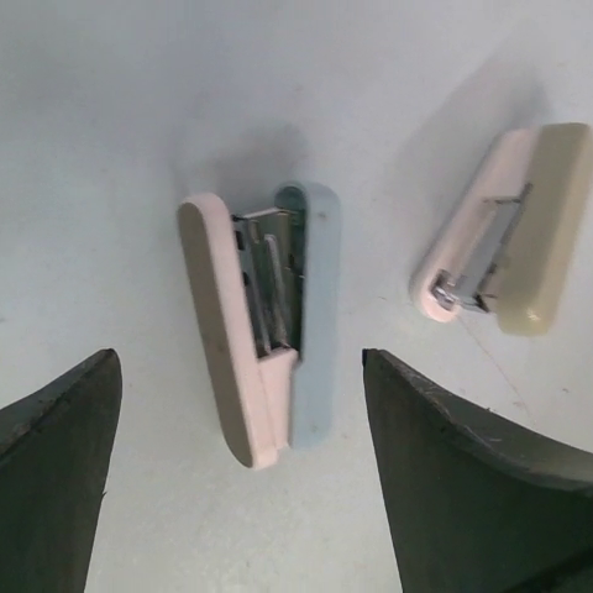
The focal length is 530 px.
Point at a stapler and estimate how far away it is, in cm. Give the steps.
Pixel: (493, 271)
Edge pixels: (457, 208), (574, 240)
Size in pixels = √((574 − 457)² + (240 − 208)²) = 121 px
True size ≈ 5.2 cm
Distance from the camera = focal length × true size ÷ size in pixels = 530 × 5.2 ÷ 121 = 22.8 cm
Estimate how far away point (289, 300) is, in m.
0.19
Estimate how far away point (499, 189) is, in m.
0.25
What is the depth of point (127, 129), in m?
0.18
